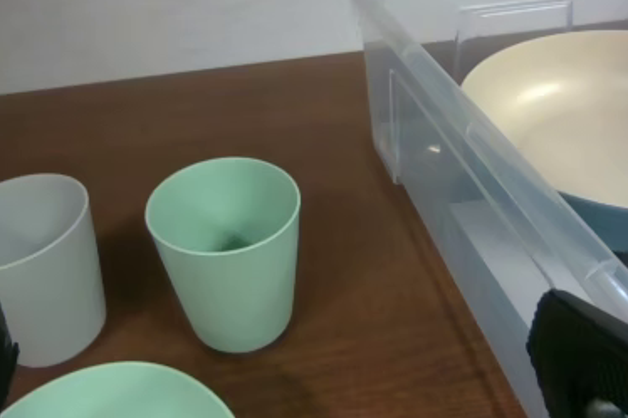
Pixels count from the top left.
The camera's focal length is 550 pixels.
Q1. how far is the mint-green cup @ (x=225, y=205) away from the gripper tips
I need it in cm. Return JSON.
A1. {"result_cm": 22.2}

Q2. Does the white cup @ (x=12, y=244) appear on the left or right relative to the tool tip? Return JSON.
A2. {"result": "left"}

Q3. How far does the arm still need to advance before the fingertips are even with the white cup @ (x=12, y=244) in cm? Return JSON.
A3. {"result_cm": 17.9}

